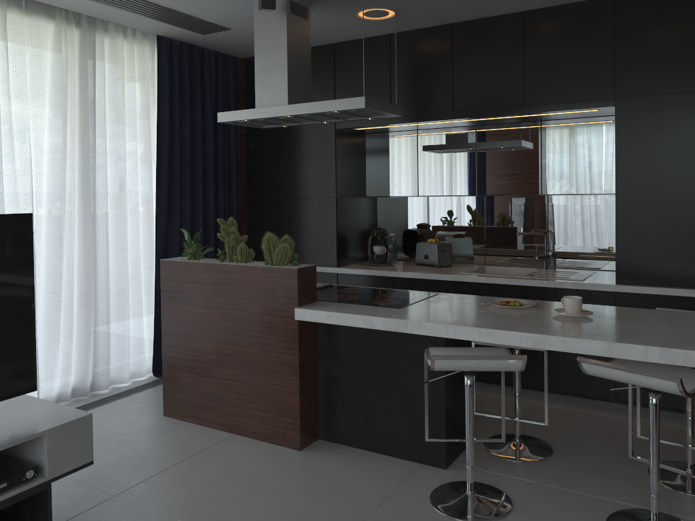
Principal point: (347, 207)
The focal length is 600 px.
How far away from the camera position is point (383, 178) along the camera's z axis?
201 inches

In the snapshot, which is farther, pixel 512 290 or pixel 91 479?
pixel 512 290

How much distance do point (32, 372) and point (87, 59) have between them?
2.40 meters

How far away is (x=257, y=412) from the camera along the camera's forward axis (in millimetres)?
3292

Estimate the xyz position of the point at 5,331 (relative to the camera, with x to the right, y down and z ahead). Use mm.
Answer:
(-1291, 469, 2260)

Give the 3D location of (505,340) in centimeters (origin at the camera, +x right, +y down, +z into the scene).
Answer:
(67, 56, 254)

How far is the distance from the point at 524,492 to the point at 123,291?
9.68 ft

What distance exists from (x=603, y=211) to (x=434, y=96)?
1.50m

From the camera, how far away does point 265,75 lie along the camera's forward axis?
3.61 m

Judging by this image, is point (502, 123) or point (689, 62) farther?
point (502, 123)

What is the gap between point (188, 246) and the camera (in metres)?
3.65

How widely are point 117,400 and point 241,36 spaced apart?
2731 mm

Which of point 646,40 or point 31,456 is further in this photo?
point 646,40

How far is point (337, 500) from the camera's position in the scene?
2.64 metres

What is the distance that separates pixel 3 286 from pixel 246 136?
318 centimetres

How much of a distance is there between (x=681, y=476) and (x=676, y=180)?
1.66 m

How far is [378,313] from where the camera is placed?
2948mm

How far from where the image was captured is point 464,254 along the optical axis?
495cm

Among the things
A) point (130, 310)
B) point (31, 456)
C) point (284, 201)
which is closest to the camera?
point (31, 456)

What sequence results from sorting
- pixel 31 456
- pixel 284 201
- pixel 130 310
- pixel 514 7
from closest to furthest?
pixel 31 456
pixel 514 7
pixel 130 310
pixel 284 201

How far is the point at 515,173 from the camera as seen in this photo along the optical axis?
4522 mm

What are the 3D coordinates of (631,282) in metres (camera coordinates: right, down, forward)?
(1.75, 0.47, 3.69)

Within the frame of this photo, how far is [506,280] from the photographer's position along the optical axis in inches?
160
